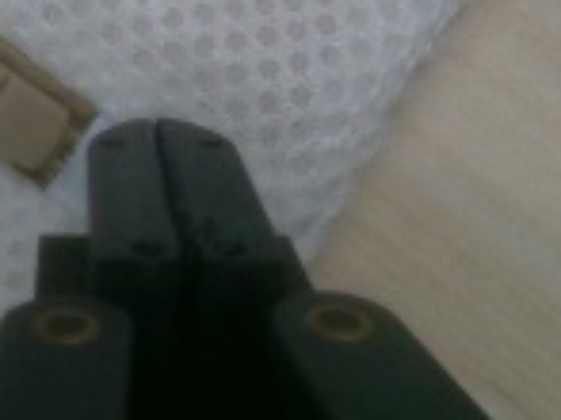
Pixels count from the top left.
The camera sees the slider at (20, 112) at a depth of 10.3 cm.
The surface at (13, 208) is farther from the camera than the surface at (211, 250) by 4.1 cm.
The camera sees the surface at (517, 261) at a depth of 11.5 cm.
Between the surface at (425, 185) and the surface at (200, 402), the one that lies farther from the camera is the surface at (425, 185).
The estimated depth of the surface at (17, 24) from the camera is 10.4 cm.
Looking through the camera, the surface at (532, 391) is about 11.5 cm away.
